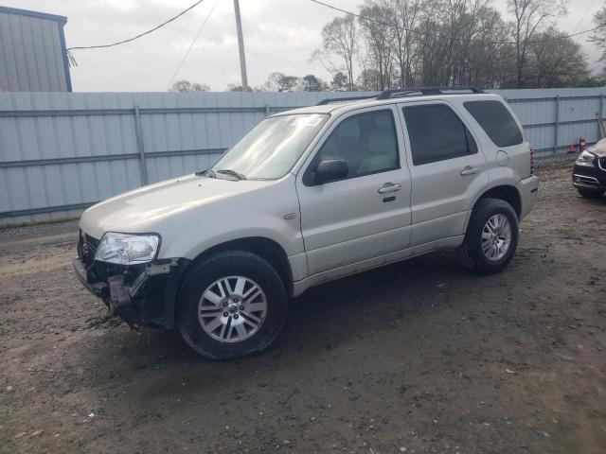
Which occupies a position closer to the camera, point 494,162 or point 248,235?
point 248,235

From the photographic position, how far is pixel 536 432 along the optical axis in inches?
109

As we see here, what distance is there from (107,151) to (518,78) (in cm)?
3333

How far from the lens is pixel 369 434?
2832 mm

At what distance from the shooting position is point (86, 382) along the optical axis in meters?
3.61

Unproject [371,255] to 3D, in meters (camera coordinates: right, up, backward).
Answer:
(0.62, -0.26, -4.45)

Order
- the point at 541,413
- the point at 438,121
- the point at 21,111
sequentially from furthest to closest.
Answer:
the point at 21,111 > the point at 438,121 > the point at 541,413

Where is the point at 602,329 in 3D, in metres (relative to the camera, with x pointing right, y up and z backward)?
(2.44, -0.84, -3.98)

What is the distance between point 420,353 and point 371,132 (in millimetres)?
2019

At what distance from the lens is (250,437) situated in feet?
9.42

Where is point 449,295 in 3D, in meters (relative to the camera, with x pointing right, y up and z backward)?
(1.46, -0.69, -4.90)

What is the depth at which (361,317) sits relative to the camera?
451cm

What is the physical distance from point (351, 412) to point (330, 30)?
3768cm

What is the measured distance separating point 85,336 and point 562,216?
7.43 m

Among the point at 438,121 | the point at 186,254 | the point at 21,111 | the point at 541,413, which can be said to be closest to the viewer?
the point at 541,413

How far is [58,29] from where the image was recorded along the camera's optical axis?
16.1 metres

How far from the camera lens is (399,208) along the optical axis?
4.53m

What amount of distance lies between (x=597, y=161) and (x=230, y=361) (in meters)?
7.85

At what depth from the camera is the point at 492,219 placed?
5.23 metres

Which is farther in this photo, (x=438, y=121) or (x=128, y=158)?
(x=128, y=158)

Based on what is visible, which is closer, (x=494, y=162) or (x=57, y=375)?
(x=57, y=375)

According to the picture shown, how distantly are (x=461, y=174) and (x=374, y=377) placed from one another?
246 cm

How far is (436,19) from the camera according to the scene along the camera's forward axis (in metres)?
31.3
